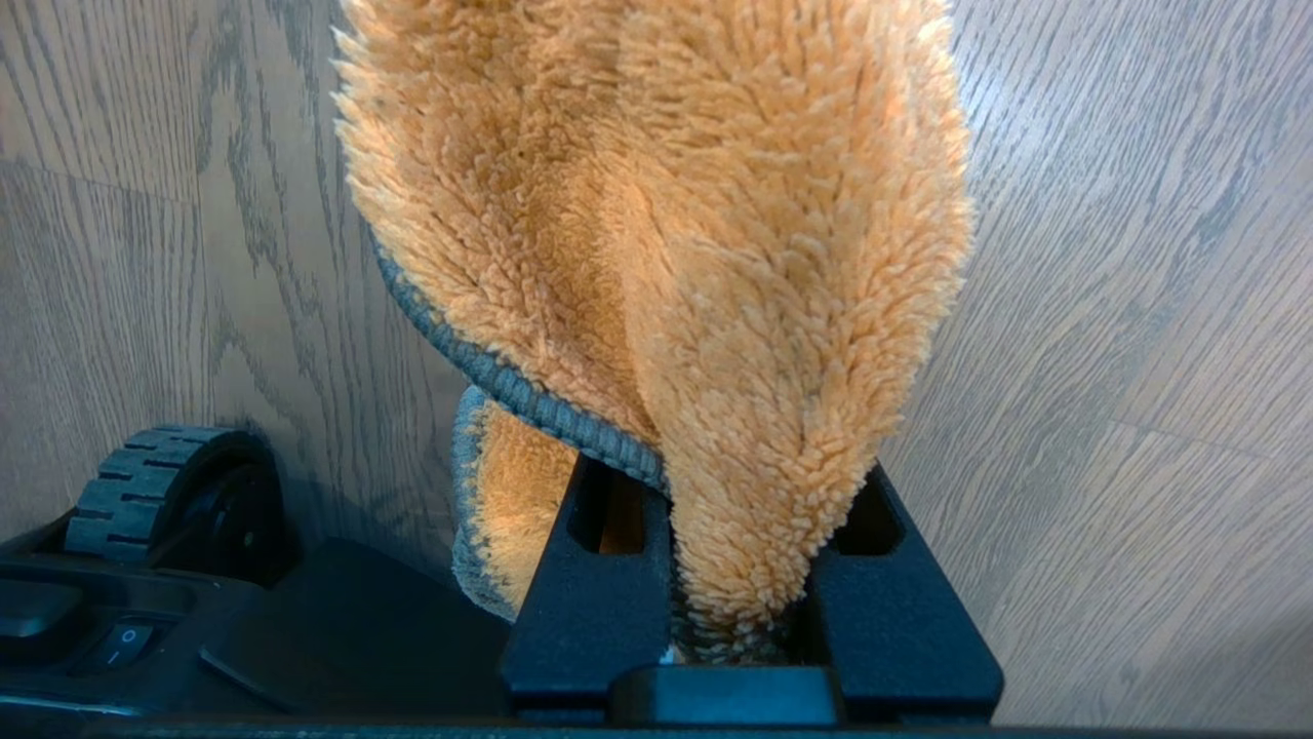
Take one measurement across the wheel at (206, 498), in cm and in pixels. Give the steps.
Physical size ≈ 12.6 cm
Endpoints: (87, 484), (281, 508)
Apparent size = √((281 − 87)² + (508 − 484)²) = 195 px
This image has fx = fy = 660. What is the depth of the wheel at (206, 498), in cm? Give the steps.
Distance = focal length × physical size ÷ apparent size = 660 × 12.6 ÷ 195 = 42.6 cm
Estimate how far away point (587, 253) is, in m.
0.08
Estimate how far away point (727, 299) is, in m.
0.07
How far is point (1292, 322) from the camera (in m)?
0.42
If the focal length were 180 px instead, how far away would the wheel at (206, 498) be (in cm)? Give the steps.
Distance = focal length × physical size ÷ apparent size = 180 × 12.6 ÷ 195 = 11.6 cm
